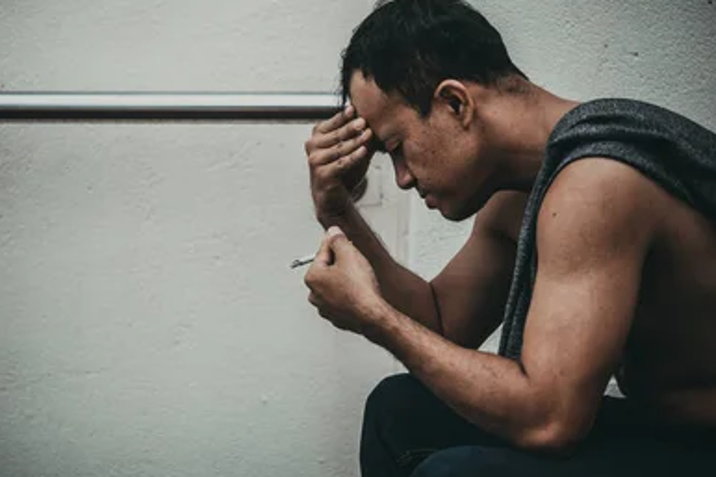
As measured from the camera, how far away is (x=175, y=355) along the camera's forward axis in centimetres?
197

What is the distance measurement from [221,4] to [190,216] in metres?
0.45

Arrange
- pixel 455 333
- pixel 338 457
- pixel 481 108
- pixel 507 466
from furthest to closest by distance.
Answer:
pixel 338 457
pixel 455 333
pixel 481 108
pixel 507 466

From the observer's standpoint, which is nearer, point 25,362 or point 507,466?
point 507,466

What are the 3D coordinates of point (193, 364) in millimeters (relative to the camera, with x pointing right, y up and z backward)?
(-353, -271, -1974)

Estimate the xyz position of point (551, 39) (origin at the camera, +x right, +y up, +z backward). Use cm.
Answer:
(38, 39, -184)

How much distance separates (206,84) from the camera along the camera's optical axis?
74.4 inches

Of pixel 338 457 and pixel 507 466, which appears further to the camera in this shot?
pixel 338 457

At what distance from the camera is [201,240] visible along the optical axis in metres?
1.93

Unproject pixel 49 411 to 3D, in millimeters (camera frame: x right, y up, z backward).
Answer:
(-671, -375, -1981)

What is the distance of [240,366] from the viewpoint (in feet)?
6.50

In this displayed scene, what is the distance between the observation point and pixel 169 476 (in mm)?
2019

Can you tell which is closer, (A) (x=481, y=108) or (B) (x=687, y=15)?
(A) (x=481, y=108)

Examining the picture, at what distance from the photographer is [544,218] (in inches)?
47.3

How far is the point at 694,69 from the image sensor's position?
187 centimetres

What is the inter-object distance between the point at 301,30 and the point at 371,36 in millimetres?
500

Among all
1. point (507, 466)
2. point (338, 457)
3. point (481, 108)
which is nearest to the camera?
point (507, 466)

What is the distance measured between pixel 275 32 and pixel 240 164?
0.28m

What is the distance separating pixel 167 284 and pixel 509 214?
29.5 inches

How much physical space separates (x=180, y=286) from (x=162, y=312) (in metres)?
0.07

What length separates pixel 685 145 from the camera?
120 centimetres

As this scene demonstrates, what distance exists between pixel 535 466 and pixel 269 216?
0.93 metres

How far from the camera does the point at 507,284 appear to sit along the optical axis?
170 cm
